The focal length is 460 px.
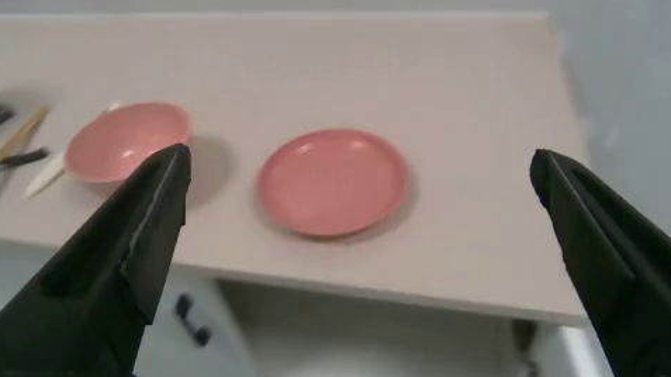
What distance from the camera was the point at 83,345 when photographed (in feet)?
0.232

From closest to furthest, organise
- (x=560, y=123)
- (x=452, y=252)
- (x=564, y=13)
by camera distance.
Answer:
(x=452, y=252) → (x=560, y=123) → (x=564, y=13)

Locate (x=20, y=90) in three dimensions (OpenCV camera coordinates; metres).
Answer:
(-0.555, -0.173, 0.794)

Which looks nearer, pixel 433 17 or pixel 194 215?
pixel 194 215

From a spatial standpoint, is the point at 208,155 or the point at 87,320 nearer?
the point at 87,320

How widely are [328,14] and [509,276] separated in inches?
24.38

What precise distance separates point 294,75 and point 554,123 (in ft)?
1.273

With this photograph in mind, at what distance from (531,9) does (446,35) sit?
171mm

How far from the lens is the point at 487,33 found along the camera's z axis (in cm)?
77.6

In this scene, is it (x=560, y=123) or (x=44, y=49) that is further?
(x=44, y=49)

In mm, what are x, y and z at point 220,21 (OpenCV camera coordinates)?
(-229, -330, 897)

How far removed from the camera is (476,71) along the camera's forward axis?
2.304 ft

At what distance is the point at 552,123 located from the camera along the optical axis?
1.971 ft

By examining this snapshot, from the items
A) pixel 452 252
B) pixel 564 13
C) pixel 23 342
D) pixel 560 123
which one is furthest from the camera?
pixel 564 13

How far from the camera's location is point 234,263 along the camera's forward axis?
48.8 centimetres

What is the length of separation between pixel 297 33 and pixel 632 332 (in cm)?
81.9

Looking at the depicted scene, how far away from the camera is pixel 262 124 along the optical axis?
652mm

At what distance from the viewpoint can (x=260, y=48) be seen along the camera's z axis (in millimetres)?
803

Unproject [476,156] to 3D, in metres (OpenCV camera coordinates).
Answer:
(0.172, -0.040, 0.569)

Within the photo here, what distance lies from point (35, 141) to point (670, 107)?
113.7cm

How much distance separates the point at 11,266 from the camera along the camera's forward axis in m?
0.626

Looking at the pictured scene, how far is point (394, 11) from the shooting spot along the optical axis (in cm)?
85.5

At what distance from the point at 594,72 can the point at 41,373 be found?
1.011 meters
